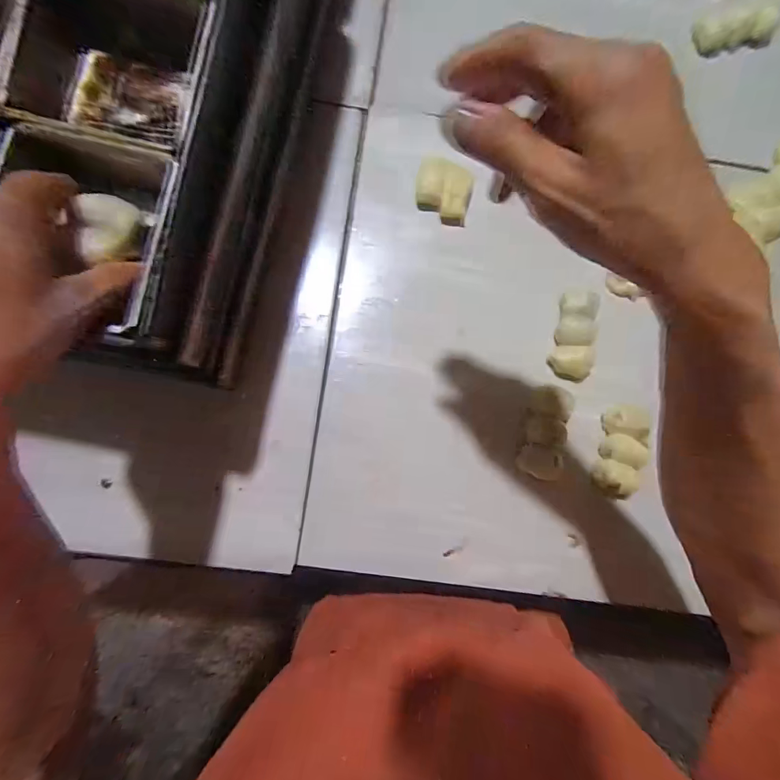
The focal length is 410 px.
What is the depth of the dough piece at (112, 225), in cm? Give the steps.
Edges: (100, 193), (100, 263)
Actual size: about 4.3 cm
Apparent size = 263 - 193 = 70 px
Distance from the camera = focal length * actual size / apparent size = 410 * 4.3 / 70 = 25.2 cm
